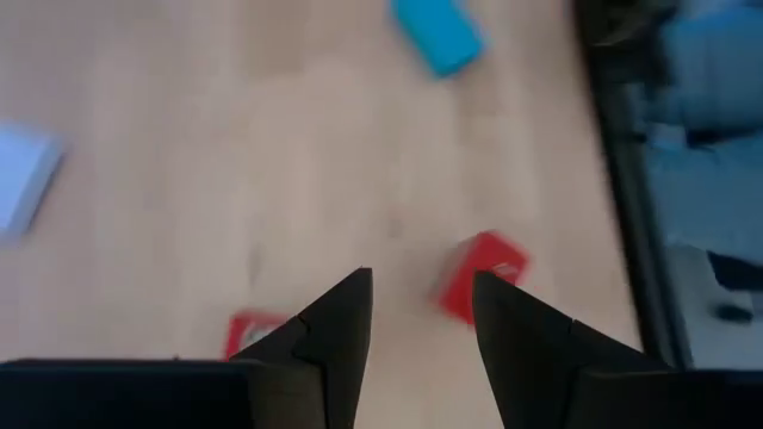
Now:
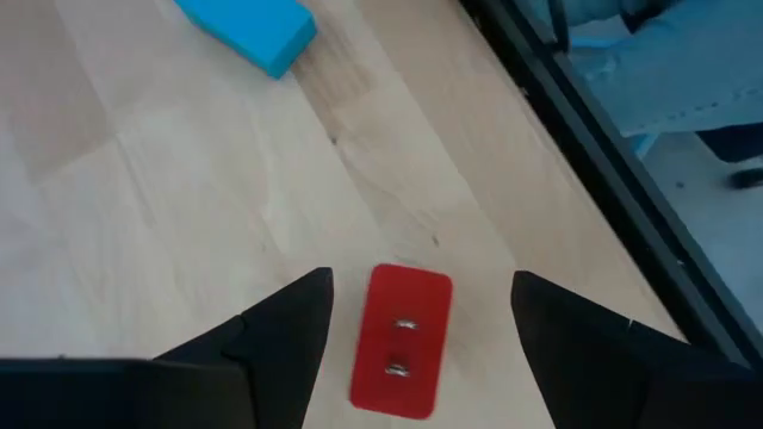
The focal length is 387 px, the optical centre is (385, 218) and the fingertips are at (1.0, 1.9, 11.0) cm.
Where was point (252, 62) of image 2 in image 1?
[427, 59]
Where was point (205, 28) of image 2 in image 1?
[406, 24]
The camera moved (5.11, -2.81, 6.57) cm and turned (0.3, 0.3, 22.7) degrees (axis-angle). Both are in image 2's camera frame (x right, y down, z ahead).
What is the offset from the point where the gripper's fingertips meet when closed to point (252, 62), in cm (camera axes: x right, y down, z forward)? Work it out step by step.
Same point in image 1: (427, 59)
Lens distortion: small
Without the rotation = (427, 59) rotated by (-0.3, -0.3, -22.7) degrees = (361, 58)
Parallax in x = 361 − 252 = 109 px
Pixels from centre = 361 − 385 = -24 px
Depth = (focal length × move right − pixels from centre × move ahead) / parallax = (387 × 5.11 − (-24) × 6.57) / 109 = (1977.57 − (-157.68)) / 109 = 2135.25 / 109 = 19.6 cm
Right of the camera = (x − centre x) × depth / focal length = (252 − 385) × 19.6 / 387 = -6.7 cm
Down from the camera = (y − centre y) × depth / focal length = (62 − 218) × 19.6 / 387 = -7.9 cm
Offset = (right, down, depth) − fingertips = (-6.7, -7.9, 19.6) − (1.0, 1.9, 11.0) = (-7.7, -9.8, 8.6) cm
Between the fingers? no
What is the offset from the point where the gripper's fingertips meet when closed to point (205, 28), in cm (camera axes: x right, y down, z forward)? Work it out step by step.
Same point in image 1: (406, 24)
Lens distortion: small
Without the rotation = (406, 24) rotated by (-0.3, -0.3, -22.7) degrees = (328, 34)
Parallax in x = 328 − 205 = 123 px
Pixels from centre = 328 − 385 = -57 px
Depth = (focal length × move right − pixels from centre × move ahead) / parallax = (387 × 5.11 − (-57) × 6.57) / 123 = (1977.57 − (-374.49)) / 123 = 2352.06 / 123 = 19.1 cm
Right of the camera ≈ -9.0 cm
Down from the camera ≈ -9.5 cm
Offset = (right, down, depth) − fingertips = (-9.0, -9.5, 19.1) − (1.0, 1.9, 11.0) = (-10.0, -11.4, 8.1) cm
Between the fingers? no
